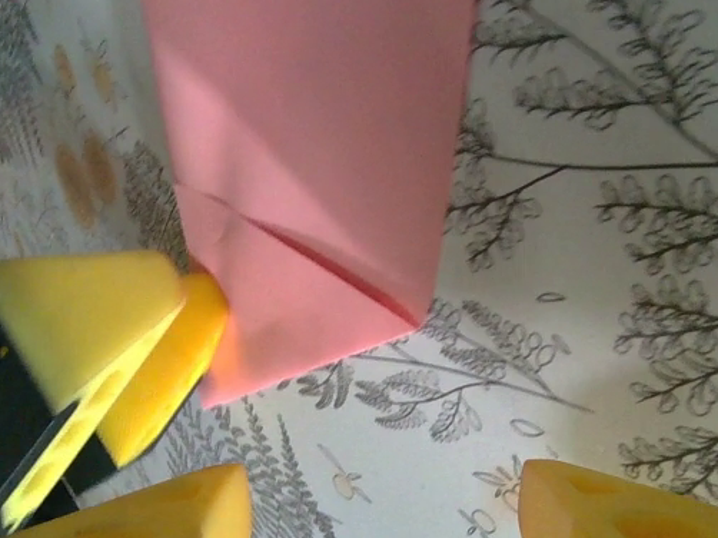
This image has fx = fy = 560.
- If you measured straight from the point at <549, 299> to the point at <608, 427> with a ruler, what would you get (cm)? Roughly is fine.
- Straight line: 2 cm.
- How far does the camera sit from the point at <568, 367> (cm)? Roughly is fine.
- About 9 cm.
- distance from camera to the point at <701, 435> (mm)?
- It's 77 mm away.
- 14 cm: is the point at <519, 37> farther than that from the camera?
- No.
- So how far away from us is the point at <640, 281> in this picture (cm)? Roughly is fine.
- Looks like 8 cm.
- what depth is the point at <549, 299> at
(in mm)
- It's roughly 89 mm from the lens.
